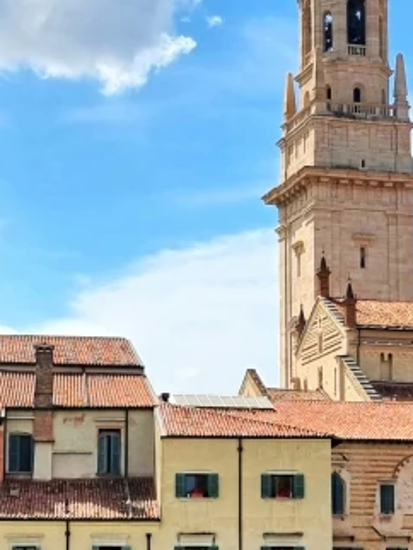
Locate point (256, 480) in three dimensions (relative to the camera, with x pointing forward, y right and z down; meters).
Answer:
(41.43, 1.43, 5.82)

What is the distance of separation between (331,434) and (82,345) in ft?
41.2

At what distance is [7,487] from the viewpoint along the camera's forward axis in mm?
42700

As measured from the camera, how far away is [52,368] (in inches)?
1804

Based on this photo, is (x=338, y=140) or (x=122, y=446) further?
(x=338, y=140)

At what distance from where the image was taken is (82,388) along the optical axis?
46209 millimetres

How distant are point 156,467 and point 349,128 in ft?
124

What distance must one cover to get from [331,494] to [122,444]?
6532mm

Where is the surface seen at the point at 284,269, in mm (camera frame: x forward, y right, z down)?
(80118, 4219, -314)

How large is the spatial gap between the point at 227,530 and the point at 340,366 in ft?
61.8

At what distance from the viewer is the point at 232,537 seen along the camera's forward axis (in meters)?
40.8

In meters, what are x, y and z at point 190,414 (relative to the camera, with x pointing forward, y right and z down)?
(43.59, -0.48, 4.14)

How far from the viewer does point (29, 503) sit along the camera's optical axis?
41.4m

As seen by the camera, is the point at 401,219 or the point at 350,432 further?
the point at 401,219

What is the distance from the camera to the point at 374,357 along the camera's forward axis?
59239 millimetres

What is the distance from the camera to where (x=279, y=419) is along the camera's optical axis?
147 ft

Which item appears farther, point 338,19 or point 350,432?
point 338,19

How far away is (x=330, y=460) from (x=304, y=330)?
2335 cm

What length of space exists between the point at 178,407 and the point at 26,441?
15.4ft

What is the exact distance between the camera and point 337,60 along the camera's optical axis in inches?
3124

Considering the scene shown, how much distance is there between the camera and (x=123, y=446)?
4451 centimetres
